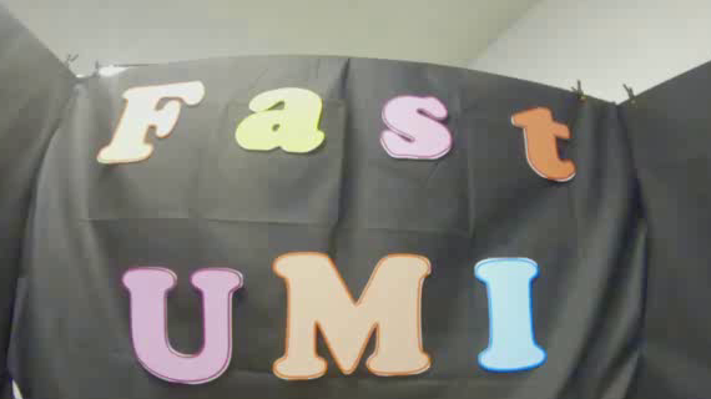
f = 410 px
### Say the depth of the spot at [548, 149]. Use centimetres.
about 105.2 centimetres

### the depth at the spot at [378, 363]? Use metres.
about 0.771 metres

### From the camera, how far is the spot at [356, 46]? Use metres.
about 2.243 metres

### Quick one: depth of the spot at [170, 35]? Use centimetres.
about 191.2 centimetres

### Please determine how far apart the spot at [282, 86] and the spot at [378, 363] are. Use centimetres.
about 88.0 centimetres

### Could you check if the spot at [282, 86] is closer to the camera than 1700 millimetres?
yes

